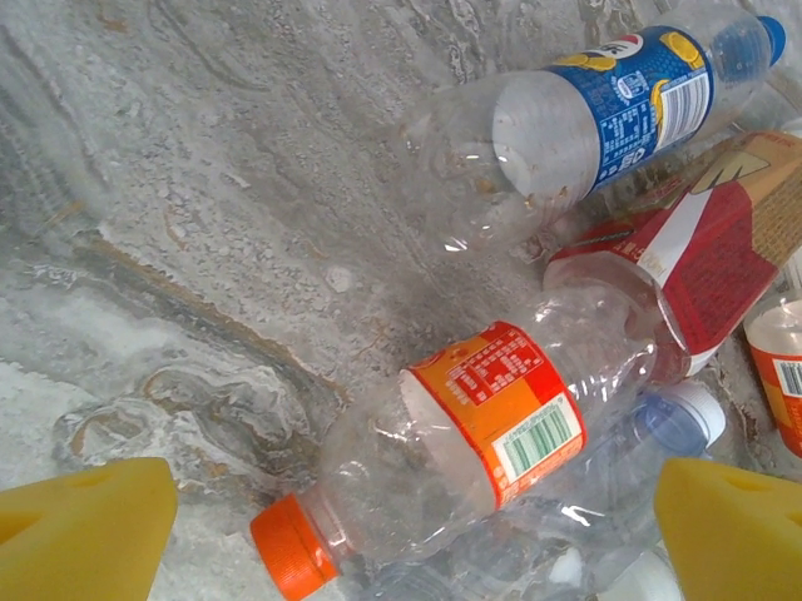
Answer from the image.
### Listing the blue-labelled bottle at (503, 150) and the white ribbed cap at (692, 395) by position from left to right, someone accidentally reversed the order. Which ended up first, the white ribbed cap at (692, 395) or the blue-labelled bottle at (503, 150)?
the white ribbed cap

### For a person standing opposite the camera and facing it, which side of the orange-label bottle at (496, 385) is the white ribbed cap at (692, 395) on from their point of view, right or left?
left

